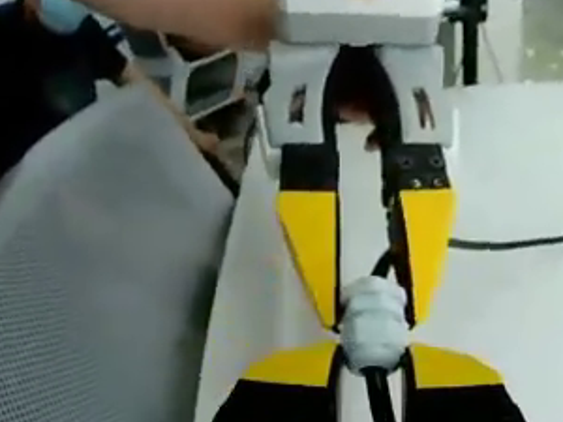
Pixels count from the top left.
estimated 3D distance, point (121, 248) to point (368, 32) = 235 millimetres
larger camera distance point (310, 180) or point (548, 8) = point (548, 8)
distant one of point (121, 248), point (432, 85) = point (121, 248)
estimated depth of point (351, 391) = 237 millimetres
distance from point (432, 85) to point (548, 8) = 5301 millimetres
